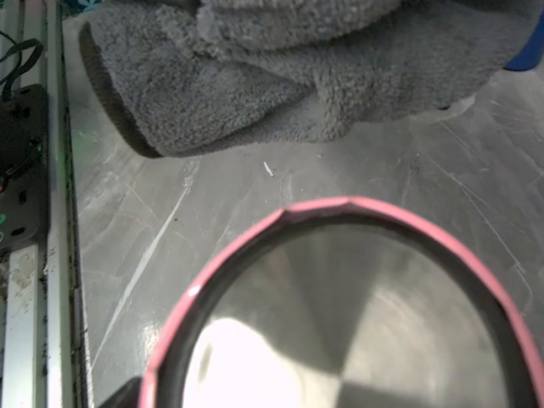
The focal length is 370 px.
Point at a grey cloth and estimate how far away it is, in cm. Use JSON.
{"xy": [351, 7], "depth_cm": 8.6}
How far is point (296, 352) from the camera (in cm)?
7.1
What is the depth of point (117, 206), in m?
0.346
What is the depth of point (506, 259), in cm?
29.7
